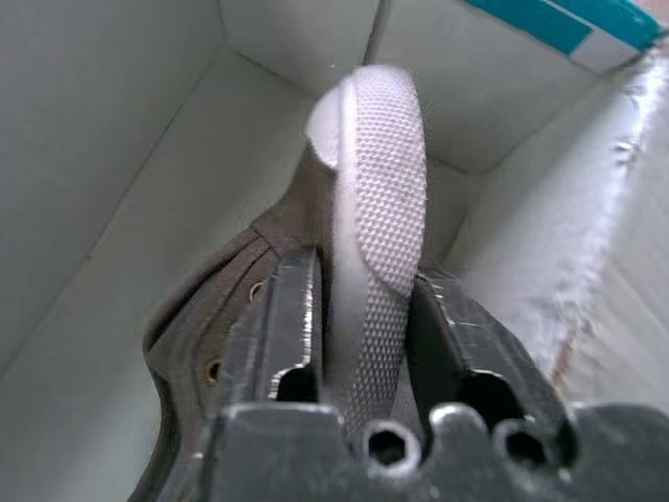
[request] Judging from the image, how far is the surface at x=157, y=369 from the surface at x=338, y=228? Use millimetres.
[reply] 72 millimetres
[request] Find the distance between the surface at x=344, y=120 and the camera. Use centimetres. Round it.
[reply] 9 centimetres
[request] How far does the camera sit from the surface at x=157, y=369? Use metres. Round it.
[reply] 0.12 metres
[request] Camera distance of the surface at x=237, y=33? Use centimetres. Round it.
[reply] 18 centimetres
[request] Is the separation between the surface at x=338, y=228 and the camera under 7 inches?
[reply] yep
